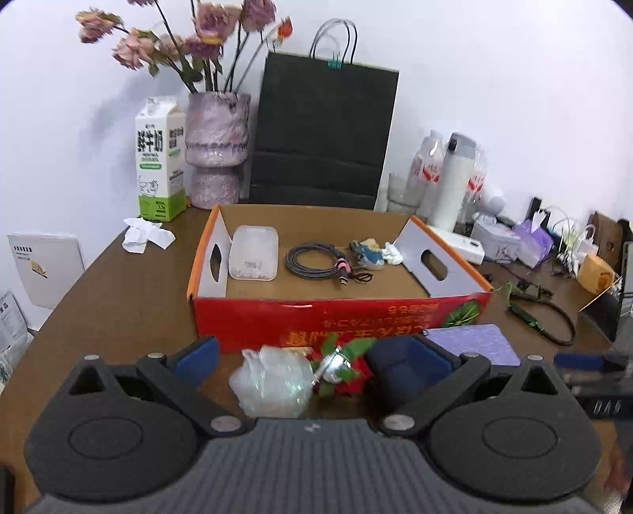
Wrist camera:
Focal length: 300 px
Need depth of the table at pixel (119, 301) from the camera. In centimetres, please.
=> 30.6
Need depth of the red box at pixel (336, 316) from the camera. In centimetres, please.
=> 26.5
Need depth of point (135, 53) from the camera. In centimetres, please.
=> 30.5
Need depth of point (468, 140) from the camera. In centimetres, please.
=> 48.9
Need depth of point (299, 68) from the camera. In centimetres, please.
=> 45.0
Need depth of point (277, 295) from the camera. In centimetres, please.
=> 36.1
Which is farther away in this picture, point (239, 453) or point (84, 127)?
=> point (84, 127)
